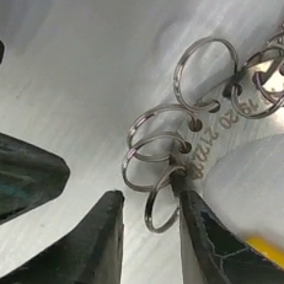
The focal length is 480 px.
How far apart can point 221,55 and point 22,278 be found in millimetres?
90

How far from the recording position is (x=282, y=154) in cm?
15.1

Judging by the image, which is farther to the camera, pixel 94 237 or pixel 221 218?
pixel 221 218

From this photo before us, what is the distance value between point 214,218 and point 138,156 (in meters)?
0.048

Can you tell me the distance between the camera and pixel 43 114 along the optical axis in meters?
0.155

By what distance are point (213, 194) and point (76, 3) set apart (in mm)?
74

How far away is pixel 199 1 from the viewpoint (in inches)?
5.43

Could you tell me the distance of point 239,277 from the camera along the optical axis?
82mm

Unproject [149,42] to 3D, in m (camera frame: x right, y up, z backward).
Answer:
(0.002, 0.030, -0.143)

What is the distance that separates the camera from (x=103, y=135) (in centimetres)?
15.5

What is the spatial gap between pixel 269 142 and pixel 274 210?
0.025 metres

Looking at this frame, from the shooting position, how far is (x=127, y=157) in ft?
0.513

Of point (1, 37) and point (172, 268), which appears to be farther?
point (172, 268)

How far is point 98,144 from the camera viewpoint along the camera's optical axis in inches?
6.16

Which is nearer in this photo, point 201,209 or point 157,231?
point 201,209

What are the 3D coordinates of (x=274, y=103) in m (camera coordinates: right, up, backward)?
(0.041, 0.012, -0.145)

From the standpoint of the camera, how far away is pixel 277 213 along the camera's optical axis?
158mm
